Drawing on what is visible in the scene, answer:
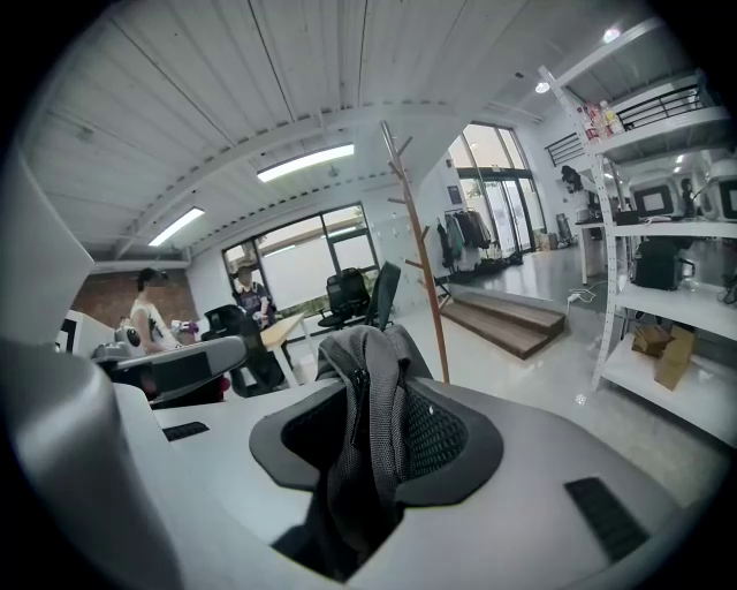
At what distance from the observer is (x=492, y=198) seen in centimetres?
397.7

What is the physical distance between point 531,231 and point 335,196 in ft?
18.400

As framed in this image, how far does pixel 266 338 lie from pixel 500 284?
137.04 inches

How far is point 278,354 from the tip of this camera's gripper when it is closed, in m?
1.555

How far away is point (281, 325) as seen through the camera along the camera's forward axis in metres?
1.881

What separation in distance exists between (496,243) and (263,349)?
5086mm

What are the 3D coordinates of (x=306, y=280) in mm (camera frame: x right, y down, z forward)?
(-1560, -289, 3843)

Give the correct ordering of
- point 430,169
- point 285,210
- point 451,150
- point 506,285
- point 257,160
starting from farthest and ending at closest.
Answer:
point 451,150 > point 285,210 > point 430,169 > point 506,285 > point 257,160

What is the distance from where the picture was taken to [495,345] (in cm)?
159.8

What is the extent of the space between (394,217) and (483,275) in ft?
7.543

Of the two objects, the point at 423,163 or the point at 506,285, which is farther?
the point at 423,163

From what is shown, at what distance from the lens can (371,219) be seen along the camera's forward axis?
364.3 cm

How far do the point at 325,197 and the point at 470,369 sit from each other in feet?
12.664

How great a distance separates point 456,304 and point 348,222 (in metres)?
2.895

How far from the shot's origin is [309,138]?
67.72 inches

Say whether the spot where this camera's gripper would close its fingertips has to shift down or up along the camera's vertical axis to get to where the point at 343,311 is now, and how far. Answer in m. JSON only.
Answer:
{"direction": "down", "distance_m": 0.272}

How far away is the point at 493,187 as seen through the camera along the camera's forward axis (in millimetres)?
3935

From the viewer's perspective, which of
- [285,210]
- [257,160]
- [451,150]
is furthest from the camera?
[451,150]

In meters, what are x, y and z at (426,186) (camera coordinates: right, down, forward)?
(1.197, -2.468, 3.552)

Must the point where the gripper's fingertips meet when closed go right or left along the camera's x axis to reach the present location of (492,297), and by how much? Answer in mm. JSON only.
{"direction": "right", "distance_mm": 1816}

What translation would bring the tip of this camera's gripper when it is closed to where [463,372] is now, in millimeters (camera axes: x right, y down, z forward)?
(828, 684, 1318)

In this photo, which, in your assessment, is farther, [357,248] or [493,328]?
[357,248]

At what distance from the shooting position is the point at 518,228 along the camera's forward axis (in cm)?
404.2

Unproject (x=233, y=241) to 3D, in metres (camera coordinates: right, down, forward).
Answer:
(-3.391, -1.242, 3.405)

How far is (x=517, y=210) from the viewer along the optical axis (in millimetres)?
3972

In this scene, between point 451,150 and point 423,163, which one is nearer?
point 423,163

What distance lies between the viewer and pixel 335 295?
123.70 inches
